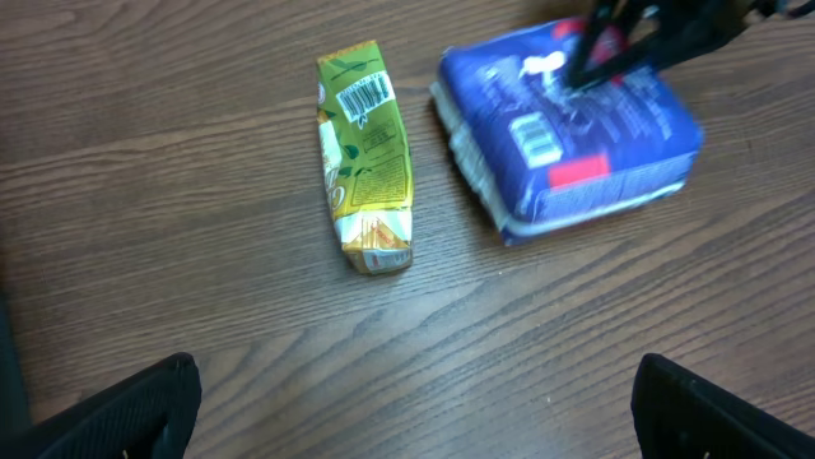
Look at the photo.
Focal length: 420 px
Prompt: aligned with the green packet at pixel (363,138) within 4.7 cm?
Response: Yes.

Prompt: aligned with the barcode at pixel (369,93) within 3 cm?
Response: No.

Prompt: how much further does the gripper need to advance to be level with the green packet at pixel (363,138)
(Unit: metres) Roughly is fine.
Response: 0.17 m.

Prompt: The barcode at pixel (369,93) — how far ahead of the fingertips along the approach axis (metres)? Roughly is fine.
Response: 0.18 m.

